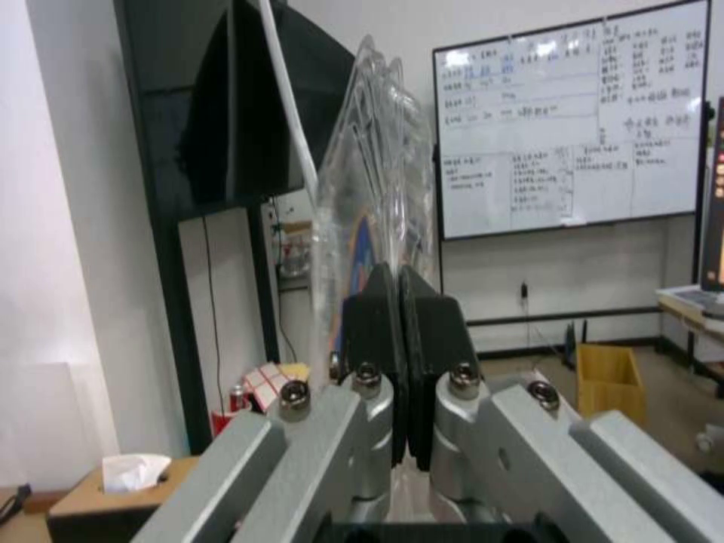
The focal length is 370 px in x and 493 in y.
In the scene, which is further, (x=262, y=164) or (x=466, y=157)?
(x=466, y=157)

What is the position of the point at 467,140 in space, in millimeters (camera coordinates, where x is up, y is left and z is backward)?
(625, -657, -2270)

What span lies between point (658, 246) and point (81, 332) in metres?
3.027

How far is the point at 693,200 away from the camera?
7.075ft

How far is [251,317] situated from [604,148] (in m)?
2.156

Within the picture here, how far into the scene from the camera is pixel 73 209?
691mm

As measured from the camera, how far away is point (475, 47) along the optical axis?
218.6cm

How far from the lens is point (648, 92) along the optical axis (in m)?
2.098

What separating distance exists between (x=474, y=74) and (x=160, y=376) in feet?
6.829

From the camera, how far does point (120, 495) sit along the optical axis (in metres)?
0.603

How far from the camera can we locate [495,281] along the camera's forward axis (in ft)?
8.469

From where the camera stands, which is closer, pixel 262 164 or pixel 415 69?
pixel 262 164

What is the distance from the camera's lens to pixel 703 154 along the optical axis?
2.112 m

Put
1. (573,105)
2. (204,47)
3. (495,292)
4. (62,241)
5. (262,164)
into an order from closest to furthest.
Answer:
(62,241) < (204,47) < (262,164) < (573,105) < (495,292)

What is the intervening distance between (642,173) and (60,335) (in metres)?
2.756

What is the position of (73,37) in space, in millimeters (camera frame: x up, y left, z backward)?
(335, 543, -680)

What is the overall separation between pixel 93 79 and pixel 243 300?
67.0 centimetres

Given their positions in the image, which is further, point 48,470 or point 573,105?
point 573,105

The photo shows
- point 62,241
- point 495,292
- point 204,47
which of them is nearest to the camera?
point 62,241

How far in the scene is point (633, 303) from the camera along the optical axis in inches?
97.60

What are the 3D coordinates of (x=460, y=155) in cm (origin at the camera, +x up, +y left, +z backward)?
(55.9, -61.5, -229.1)

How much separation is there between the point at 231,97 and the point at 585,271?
2.427 m

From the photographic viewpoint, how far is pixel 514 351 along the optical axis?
2.643 m
